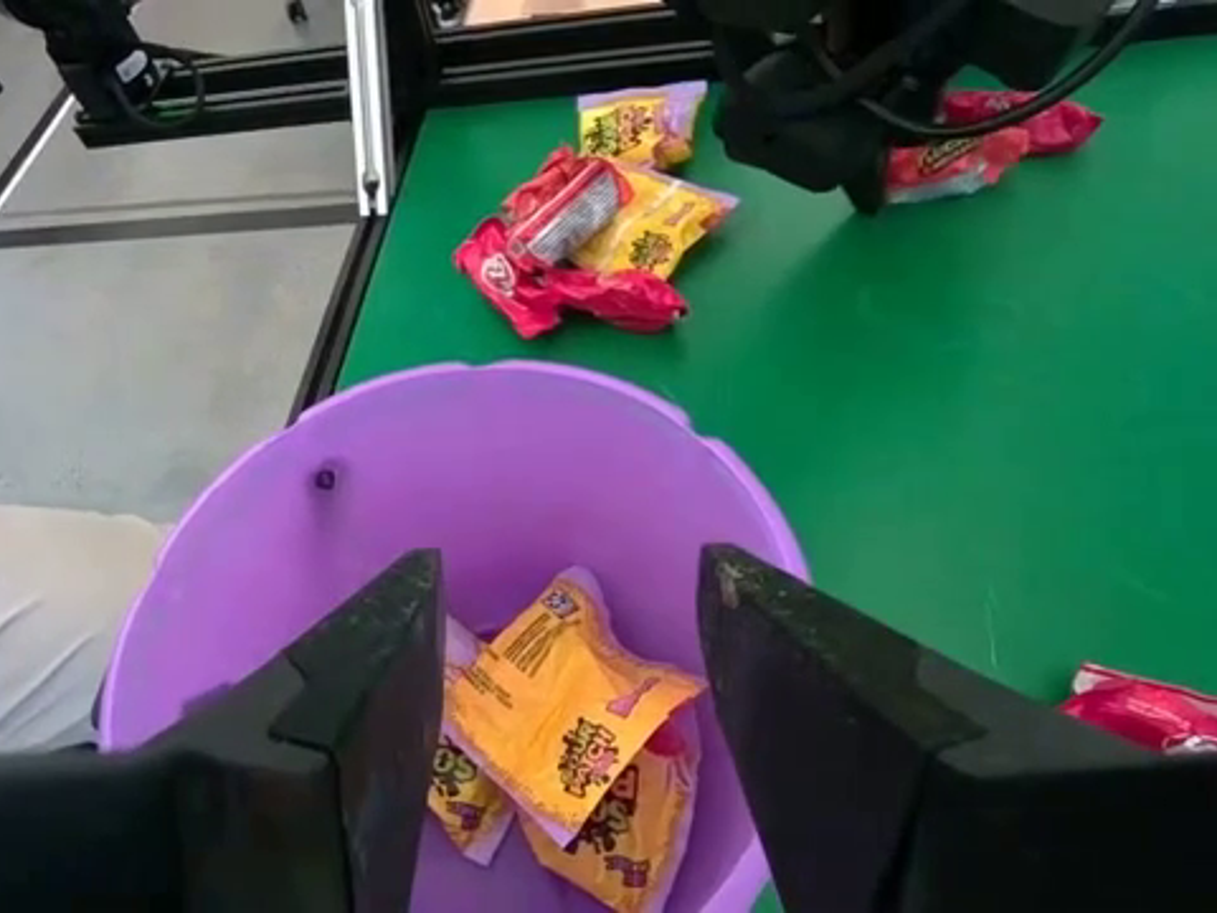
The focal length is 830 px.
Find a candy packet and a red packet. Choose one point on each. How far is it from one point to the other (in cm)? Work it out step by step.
Candy packet: at (556, 706), depth ~ 26.9 cm
Red packet: at (1170, 718), depth ~ 25.5 cm
Gap across the image ~ 19.1 cm
Depth gap = 26.9 - 25.5 = 1.4 cm
Distance = sqrt(gap across the image**2 + depth gap**2) = sqrt(19.1**2 + 1.4**2) = 19.2 cm
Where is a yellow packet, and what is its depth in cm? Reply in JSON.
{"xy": [675, 211], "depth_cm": 43.5}
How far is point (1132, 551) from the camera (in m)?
0.305
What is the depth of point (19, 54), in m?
2.567
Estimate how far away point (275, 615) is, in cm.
26.2
